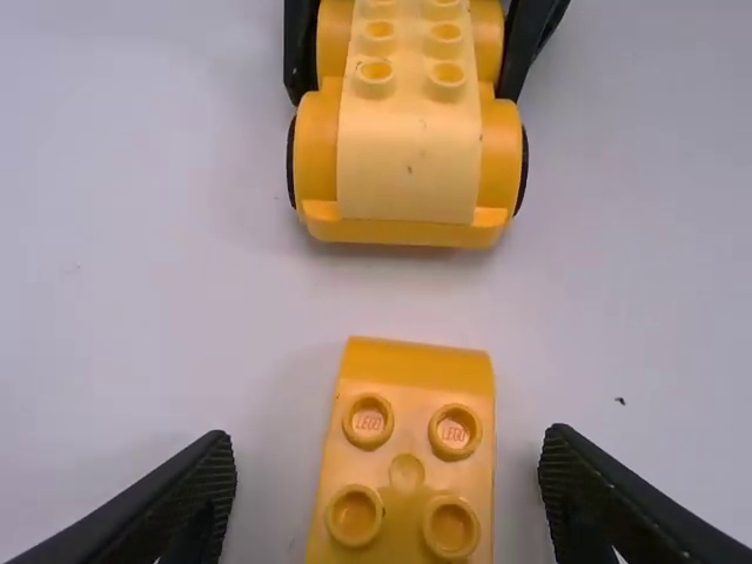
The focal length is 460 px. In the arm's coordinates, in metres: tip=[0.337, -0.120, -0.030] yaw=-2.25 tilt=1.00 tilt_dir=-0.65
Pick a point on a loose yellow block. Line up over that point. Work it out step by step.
Loose yellow block: at (405, 472)
Going straight down, the gripper lands at: (388, 452)
Error right in the image: about 0.003 m
Error up in the image: about -0.005 m
Image right, in the arm's axes = (cos(yaw), sin(yaw)) = (cos(-2.25), sin(-2.25)) = (-0.628, -0.778)
Image up, in the arm's axes = (-sin(yaw), cos(yaw)) = (0.778, -0.628)
Move = error right * image right + error up * image up = 0.003 * (-0.628, -0.778) + (-0.005) * (0.778, -0.628) = (-0.006, 0.001) m
Target = tip + move = (0.337, -0.120) + (-0.006, 0.001) = (0.331, -0.119) m
Length of the move = sqrt((-0.006)^2 + 0.001^2) = 0.006 m
Lined up before moving (within 0.02 m)? 0.006 < 0.02, so yes
